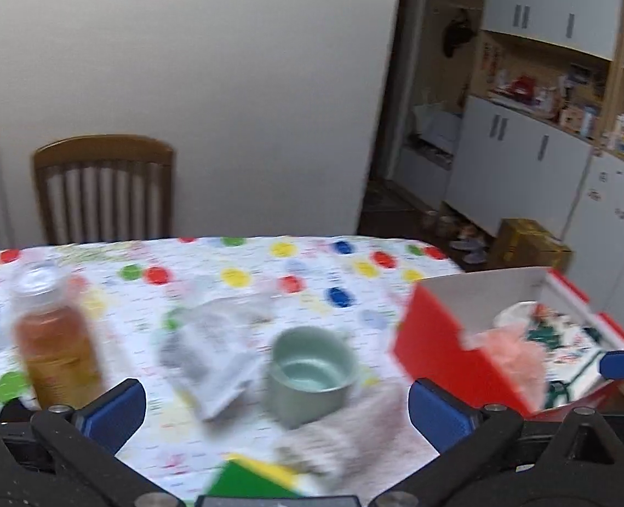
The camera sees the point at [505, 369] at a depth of 15.0 in.
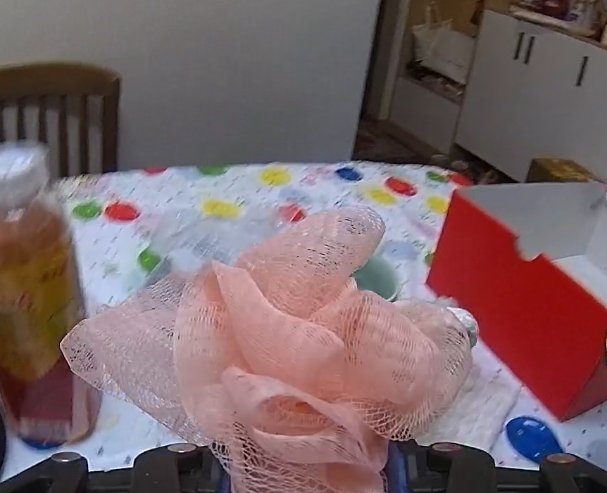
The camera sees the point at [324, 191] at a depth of 26.8 in.
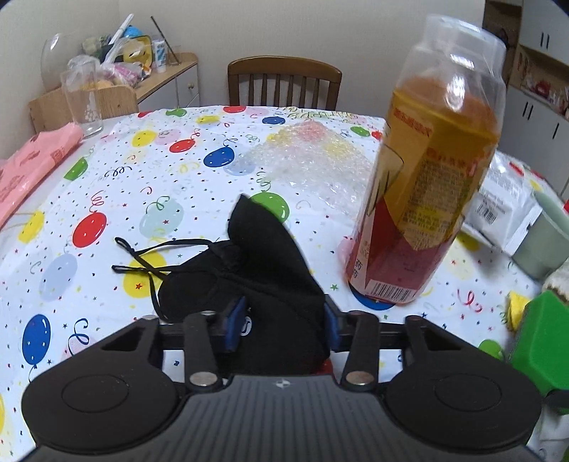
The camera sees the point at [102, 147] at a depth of 13.7 in.
